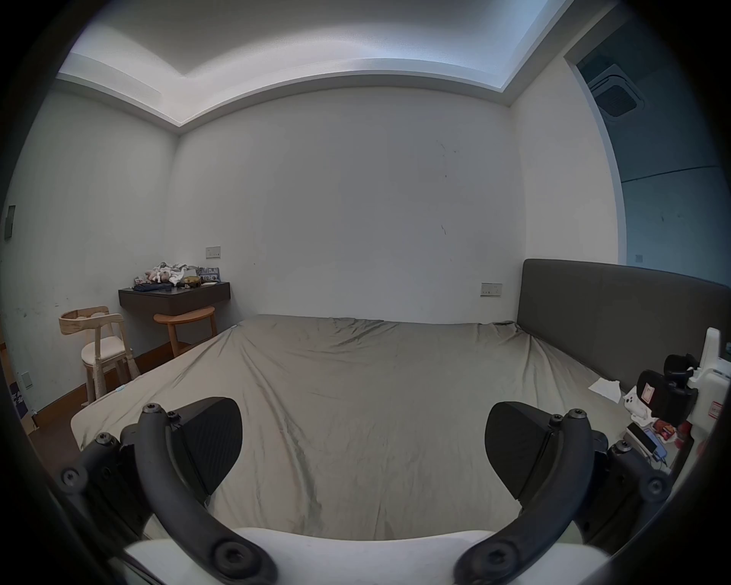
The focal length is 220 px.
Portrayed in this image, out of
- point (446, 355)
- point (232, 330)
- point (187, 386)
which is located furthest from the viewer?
point (232, 330)

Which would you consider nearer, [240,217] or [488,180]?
[488,180]

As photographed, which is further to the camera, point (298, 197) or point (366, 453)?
point (298, 197)

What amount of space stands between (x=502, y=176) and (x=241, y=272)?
6.975ft

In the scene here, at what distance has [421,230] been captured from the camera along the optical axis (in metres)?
1.378

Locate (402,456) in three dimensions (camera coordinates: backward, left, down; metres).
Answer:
(-0.410, -0.086, 0.382)

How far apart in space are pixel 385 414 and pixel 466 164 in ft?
5.263

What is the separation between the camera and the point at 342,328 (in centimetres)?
130.4

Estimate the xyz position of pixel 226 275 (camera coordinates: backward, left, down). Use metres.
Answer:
(-1.527, 1.130, -0.144)

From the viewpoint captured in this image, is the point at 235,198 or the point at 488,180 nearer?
the point at 488,180

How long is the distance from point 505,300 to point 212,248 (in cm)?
236.1

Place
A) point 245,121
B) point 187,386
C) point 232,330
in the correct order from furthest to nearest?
point 245,121
point 232,330
point 187,386

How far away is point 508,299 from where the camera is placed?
139.8 centimetres

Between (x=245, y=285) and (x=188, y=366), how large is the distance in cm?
94.0

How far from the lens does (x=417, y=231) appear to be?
4.530ft

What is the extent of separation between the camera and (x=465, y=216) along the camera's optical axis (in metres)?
1.338

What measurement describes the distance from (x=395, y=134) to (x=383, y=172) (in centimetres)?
32.8

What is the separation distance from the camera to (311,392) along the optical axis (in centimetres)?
66.1

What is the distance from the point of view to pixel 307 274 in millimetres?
1477

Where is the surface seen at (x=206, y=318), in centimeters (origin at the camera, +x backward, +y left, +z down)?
(-121.3, 108.3, 17.0)

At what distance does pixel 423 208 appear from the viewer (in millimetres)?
1353

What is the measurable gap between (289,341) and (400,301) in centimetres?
76.9

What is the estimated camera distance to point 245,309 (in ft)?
5.103
